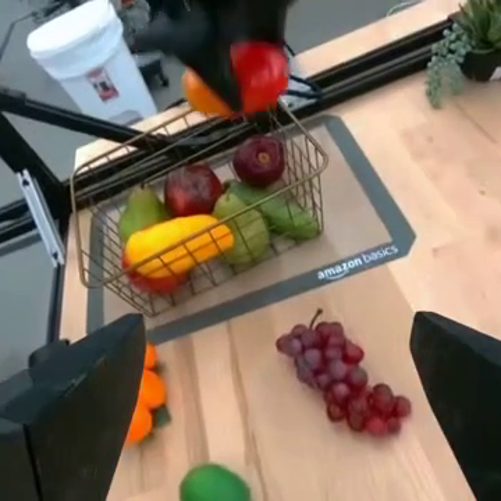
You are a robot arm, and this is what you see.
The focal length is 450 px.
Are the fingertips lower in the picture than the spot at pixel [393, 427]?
No.
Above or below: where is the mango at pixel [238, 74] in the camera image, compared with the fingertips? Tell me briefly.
In the camera image, the mango at pixel [238, 74] is above the fingertips.
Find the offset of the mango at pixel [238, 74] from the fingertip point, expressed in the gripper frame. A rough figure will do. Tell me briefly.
1 cm left, 6 cm up and 31 cm forward, gripper frame.
